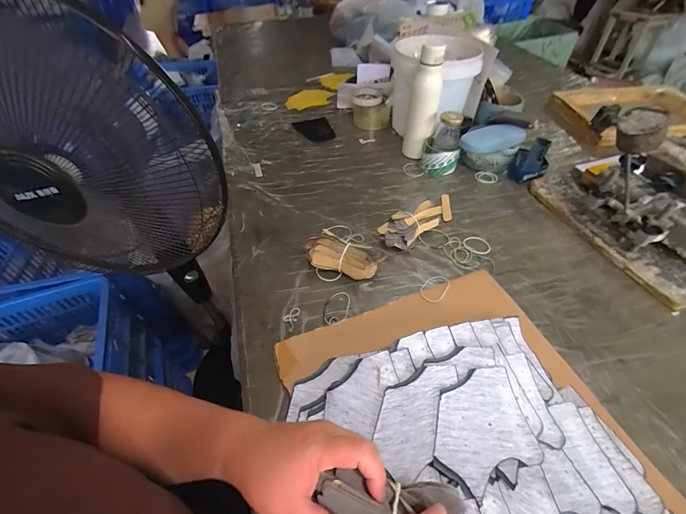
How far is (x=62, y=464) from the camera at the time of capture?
0.622ft

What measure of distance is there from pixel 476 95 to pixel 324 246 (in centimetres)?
58.4

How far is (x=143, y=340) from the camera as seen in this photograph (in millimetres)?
870

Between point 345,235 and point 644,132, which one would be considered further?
point 345,235

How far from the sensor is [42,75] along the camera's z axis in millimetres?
386

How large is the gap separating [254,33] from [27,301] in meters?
1.36

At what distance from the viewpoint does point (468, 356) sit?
0.41m

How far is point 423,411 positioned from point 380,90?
82.7cm

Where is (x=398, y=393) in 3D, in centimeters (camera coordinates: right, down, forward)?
(6.5, 15.9, 38.2)

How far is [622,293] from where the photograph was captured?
20.95 inches

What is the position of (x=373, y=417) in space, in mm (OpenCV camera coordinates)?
(35, 183, 373)

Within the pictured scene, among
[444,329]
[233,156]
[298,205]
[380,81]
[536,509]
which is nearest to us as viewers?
[536,509]

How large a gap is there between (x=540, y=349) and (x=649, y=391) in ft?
0.44

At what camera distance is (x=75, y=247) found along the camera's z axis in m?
0.47

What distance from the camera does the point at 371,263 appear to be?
542 mm

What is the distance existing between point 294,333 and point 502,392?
0.28 meters

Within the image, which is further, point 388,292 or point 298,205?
point 298,205

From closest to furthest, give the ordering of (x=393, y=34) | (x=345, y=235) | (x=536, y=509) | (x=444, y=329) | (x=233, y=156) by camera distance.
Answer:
(x=536, y=509), (x=444, y=329), (x=345, y=235), (x=233, y=156), (x=393, y=34)

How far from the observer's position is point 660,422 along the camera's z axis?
1.308 ft

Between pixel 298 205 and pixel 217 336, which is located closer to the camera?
pixel 298 205

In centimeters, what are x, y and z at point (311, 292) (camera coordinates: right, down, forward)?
(-5.1, 5.7, 53.5)

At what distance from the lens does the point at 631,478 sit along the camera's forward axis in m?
0.33

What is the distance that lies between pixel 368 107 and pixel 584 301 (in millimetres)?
681
